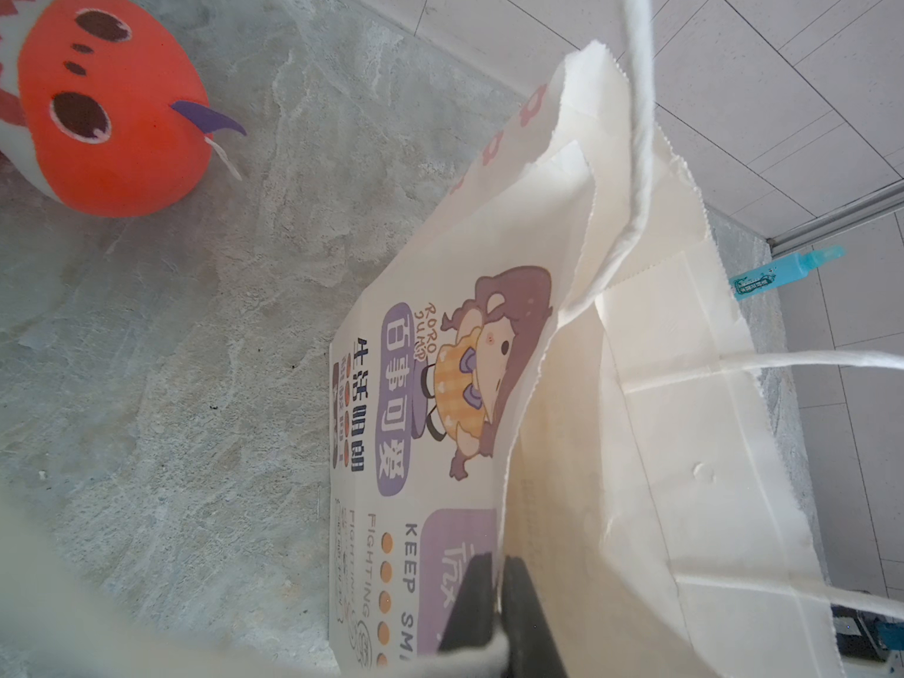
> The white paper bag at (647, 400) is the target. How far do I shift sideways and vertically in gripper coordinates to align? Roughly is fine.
Right by 0.09 m, down by 0.03 m.
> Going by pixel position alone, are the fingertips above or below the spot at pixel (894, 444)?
Below.
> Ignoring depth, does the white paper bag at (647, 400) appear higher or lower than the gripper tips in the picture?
Higher.
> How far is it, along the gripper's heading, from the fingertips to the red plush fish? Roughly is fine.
About 0.19 m.
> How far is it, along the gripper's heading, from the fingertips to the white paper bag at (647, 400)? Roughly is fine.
About 0.12 m.
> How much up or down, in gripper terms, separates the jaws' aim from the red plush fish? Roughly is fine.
Up by 0.10 m.
